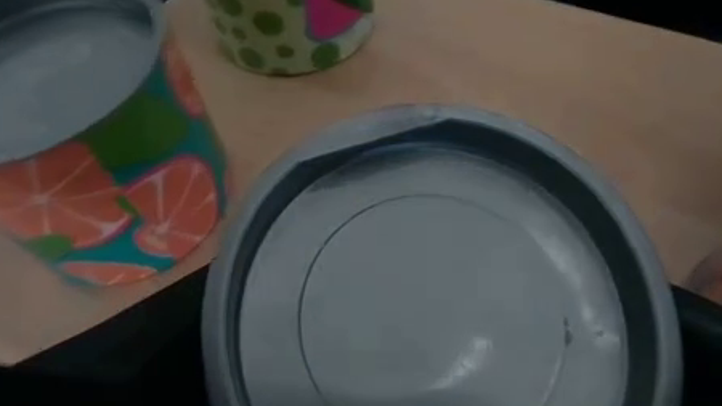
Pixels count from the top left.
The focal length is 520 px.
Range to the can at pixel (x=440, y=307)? The estimated depth of the can at pixel (x=440, y=307) from the camera is 7.8 cm.
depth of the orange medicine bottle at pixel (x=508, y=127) There isn't an orange medicine bottle in this view.
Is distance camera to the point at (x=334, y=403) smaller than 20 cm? yep
